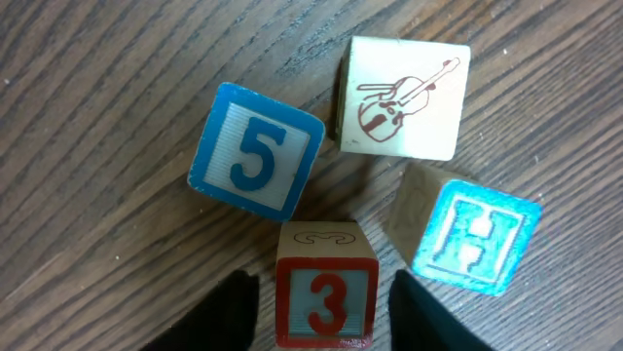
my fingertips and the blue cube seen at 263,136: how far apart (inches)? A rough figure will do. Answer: 2 inches away.
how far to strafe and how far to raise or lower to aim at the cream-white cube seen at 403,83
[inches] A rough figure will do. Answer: About 1 inch to the right and 2 inches up.
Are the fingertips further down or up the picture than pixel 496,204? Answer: The fingertips are further down in the picture.
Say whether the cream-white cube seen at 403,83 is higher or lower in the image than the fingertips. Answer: In the image, the cream-white cube seen at 403,83 appears higher than the fingertips.
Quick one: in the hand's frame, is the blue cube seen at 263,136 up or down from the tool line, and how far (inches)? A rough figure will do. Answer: The gripper's vertical error to the blue cube seen at 263,136, expressed in its own frame, is 2 inches up.
